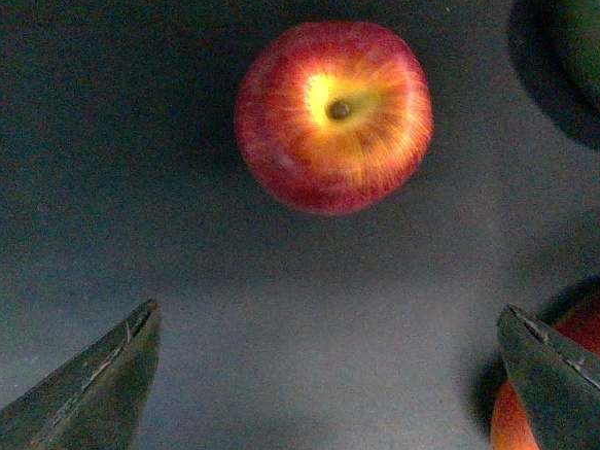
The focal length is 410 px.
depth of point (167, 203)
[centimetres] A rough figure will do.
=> approximately 21 cm
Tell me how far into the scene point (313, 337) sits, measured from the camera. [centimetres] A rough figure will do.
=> approximately 21 cm
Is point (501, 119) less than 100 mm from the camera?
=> no
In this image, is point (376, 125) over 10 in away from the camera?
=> no
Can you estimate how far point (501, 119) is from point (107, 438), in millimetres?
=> approximately 209 mm
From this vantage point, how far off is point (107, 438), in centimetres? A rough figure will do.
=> approximately 8 cm
